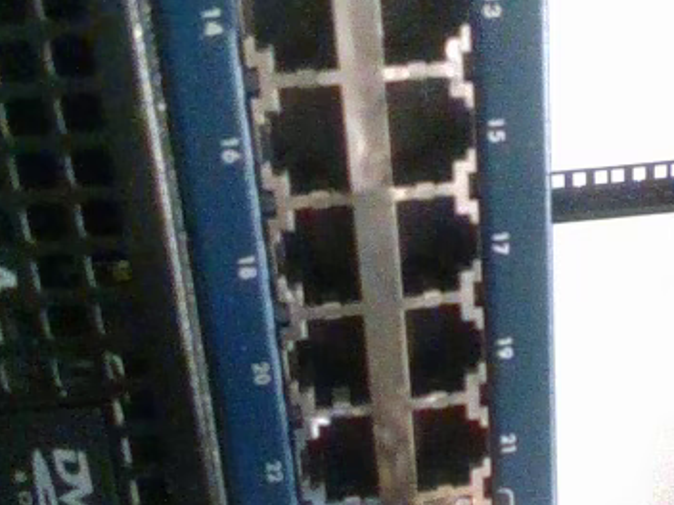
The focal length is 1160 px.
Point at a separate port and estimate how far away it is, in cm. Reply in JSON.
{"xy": [437, 236], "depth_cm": 14.6}
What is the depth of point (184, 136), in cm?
13.4
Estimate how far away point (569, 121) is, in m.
2.802
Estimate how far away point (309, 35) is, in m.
0.134
